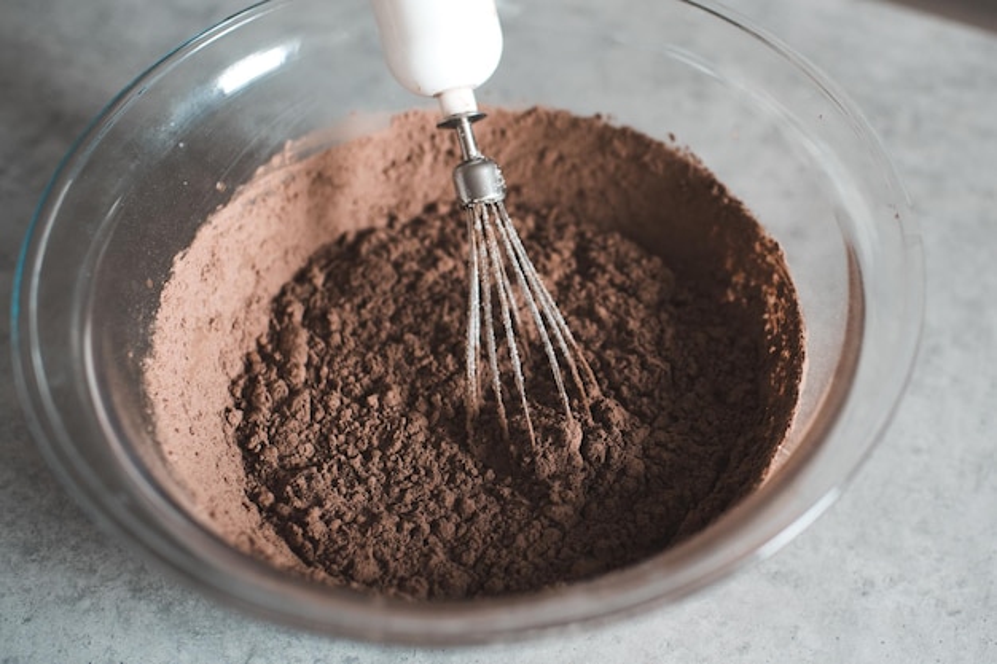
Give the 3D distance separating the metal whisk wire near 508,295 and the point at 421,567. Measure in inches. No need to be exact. About 4in.
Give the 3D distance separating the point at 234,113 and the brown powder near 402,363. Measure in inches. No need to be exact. About 4in.
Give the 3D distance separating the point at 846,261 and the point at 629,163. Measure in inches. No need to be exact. About 3in.
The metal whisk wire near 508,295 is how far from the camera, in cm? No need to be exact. The depth is 47cm.
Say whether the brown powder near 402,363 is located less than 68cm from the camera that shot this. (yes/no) yes
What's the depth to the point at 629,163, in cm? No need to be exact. It's roughly 49cm from the lens.
